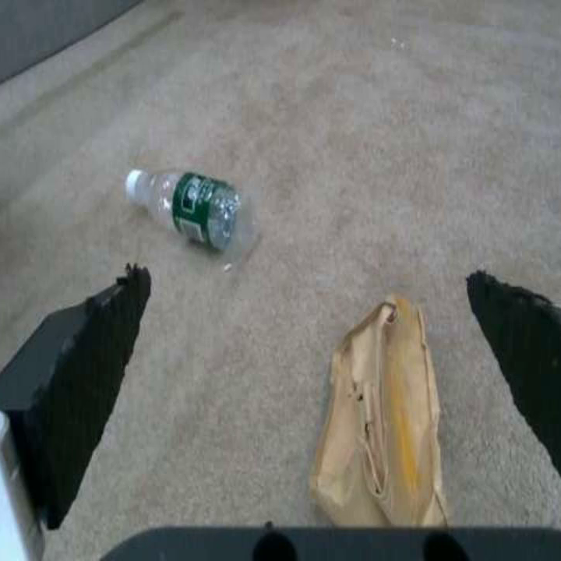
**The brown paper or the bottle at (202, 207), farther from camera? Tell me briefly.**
Farther: the bottle

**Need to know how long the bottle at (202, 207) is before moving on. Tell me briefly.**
I'd put the bottle at (202, 207) at 17.3 centimetres.

